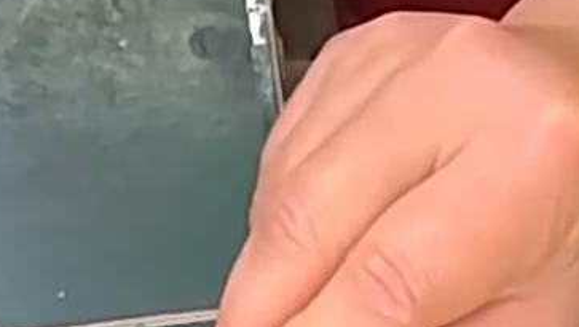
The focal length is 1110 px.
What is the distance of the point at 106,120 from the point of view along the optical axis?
0.321m

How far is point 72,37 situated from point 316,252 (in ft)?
0.523

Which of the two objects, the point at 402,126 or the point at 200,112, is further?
the point at 200,112

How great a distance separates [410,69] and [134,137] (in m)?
0.133

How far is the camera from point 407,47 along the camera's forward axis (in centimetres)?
21.0

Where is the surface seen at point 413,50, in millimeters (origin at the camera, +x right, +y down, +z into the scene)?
(23, -21, 208)

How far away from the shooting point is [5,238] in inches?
12.16

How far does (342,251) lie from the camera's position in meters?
0.197

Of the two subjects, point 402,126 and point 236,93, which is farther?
point 236,93

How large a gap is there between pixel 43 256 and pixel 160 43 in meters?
0.071

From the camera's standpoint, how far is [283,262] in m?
0.200

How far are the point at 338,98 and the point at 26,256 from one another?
128 mm

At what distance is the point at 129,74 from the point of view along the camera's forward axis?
32.6cm

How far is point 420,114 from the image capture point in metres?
0.199

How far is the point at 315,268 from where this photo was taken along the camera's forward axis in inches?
7.82

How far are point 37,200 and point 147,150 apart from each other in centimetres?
3.3

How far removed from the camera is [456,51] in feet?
0.657

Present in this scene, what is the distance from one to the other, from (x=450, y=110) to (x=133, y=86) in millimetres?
149

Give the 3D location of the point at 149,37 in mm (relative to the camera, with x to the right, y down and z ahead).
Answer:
(-41, -37, 330)

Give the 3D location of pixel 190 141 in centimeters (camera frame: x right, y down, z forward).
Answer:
(-2.8, -0.6, 31.8)
